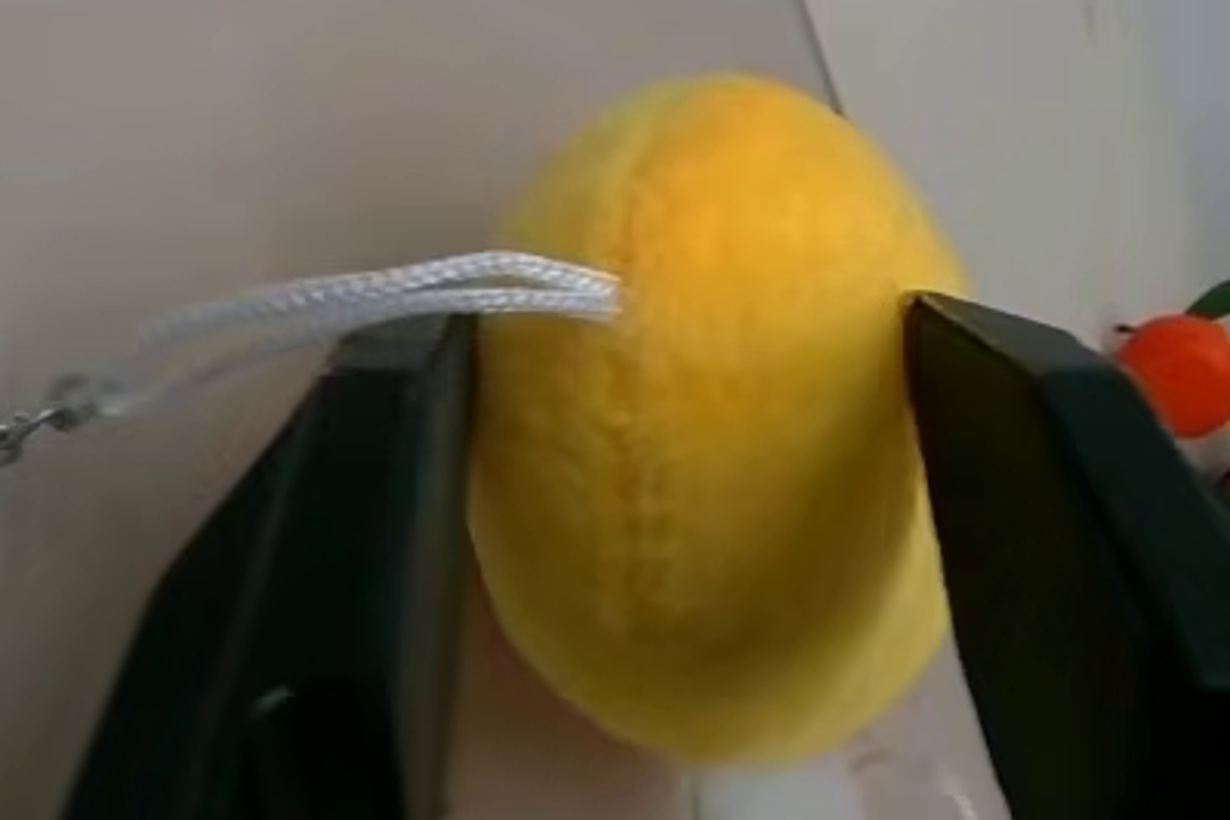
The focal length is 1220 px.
Determine the length of the toy @ [695, 507]. No need to be exact. Tell me briefly.
Around 59 mm, longest side.
check: width of the toy @ [695, 507] < 20 mm? Write 1 for yes and 0 for no.
0
